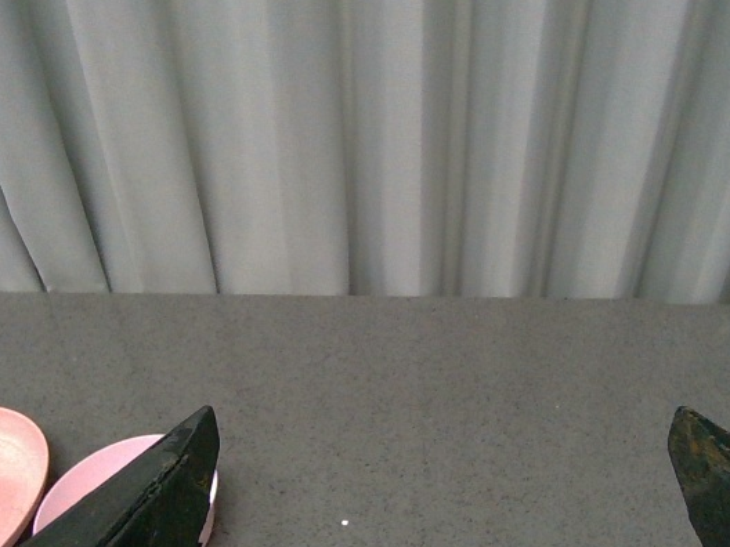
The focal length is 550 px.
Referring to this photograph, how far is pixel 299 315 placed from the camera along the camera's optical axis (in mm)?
677

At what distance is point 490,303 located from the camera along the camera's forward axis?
69.4 centimetres

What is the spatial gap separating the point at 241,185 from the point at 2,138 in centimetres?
25.7

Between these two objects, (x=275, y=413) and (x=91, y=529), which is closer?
(x=91, y=529)

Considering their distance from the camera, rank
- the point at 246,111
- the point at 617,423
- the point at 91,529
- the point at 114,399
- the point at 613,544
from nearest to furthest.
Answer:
the point at 91,529
the point at 613,544
the point at 617,423
the point at 114,399
the point at 246,111

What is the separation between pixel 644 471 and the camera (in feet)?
1.462

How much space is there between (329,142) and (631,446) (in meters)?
0.443

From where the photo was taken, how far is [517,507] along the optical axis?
0.419 m

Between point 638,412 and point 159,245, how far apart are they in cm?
57.2

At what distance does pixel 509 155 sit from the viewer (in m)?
0.641

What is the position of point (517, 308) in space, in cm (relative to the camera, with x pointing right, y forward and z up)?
(19.2, 68.2, -4.4)

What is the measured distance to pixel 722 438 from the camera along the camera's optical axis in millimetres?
84

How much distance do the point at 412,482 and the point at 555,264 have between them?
410 mm

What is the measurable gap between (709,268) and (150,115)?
694 millimetres

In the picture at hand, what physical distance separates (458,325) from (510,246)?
12.6 centimetres

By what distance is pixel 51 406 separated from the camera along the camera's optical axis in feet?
1.791

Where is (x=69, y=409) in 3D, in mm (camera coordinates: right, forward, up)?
(-288, 541, -133)

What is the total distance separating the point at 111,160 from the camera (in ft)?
2.063

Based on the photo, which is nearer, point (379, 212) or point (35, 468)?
point (35, 468)

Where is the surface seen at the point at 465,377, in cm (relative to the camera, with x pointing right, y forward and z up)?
(10.4, 56.2, -10.8)

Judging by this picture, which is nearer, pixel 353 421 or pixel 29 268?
pixel 353 421

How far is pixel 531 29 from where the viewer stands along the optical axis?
1.868 ft

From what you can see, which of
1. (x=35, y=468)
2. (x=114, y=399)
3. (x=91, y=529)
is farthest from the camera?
(x=114, y=399)
